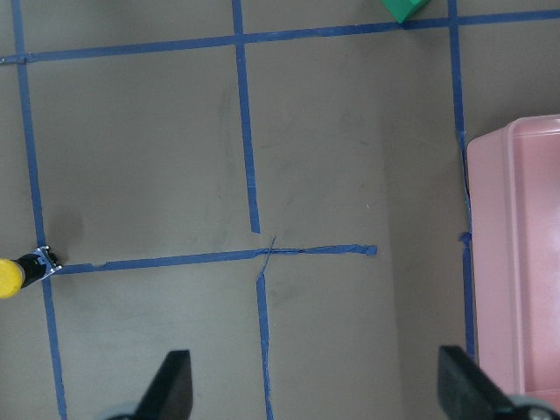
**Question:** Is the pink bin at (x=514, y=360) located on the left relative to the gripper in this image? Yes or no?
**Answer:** No.

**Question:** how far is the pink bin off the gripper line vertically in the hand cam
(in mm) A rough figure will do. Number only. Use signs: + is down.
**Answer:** +104

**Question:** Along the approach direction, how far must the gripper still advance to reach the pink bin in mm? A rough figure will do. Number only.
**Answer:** 212

